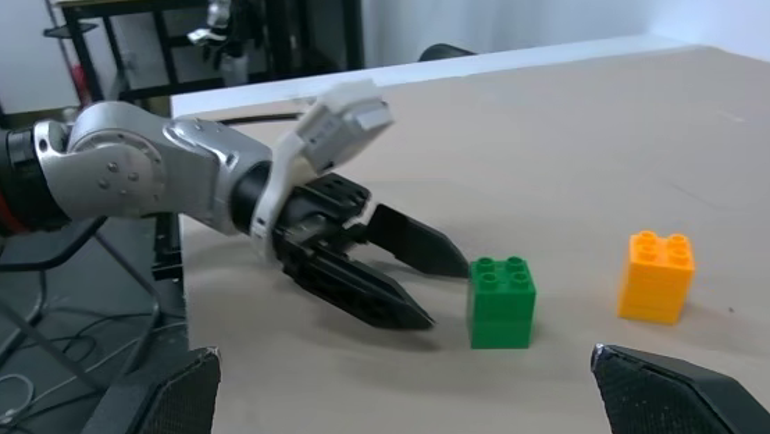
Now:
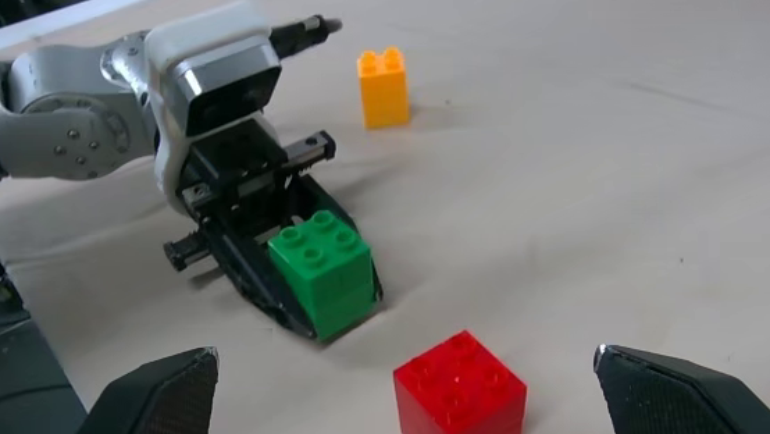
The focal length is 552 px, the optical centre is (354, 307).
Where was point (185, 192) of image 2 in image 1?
moved
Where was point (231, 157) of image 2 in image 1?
moved
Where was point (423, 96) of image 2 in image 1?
[701, 294]
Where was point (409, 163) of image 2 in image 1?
hidden
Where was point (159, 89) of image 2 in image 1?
moved
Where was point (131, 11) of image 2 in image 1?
[385, 90]
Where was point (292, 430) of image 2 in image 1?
out of view
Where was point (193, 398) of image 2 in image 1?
on the gripper
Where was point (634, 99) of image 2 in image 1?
out of view
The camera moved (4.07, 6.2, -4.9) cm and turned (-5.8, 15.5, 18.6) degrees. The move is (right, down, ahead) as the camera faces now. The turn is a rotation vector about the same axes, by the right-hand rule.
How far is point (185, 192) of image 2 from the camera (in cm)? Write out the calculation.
In image 1: it moved, so can't triangulate
Depth ≈ 25.1 cm
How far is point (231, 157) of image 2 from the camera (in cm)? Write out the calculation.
In image 1: it moved, so can't triangulate
Depth ≈ 24.2 cm
